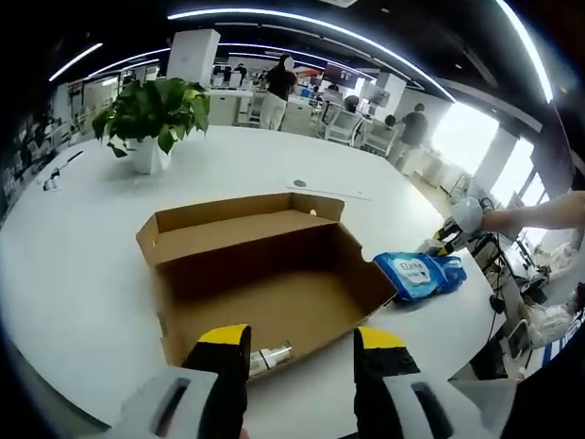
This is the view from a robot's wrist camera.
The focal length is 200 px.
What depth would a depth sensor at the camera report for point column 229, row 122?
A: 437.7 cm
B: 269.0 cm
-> B
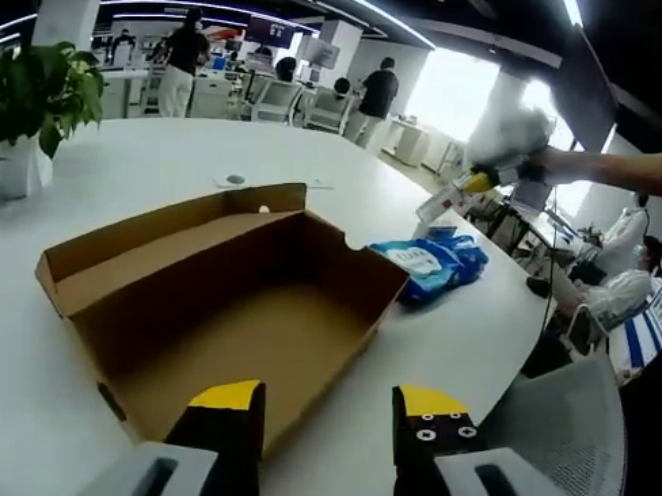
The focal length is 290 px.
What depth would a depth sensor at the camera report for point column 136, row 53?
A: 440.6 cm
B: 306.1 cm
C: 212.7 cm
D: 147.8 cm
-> B
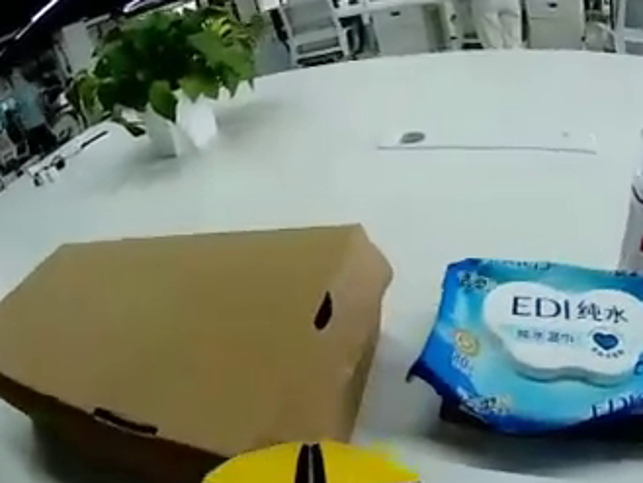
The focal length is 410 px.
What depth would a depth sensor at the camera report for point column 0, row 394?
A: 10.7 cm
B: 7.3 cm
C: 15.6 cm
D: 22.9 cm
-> D
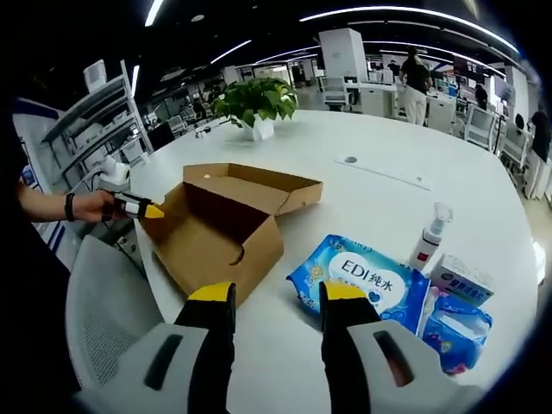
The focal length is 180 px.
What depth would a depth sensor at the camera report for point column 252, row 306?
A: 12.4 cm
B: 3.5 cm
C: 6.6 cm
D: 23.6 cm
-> D
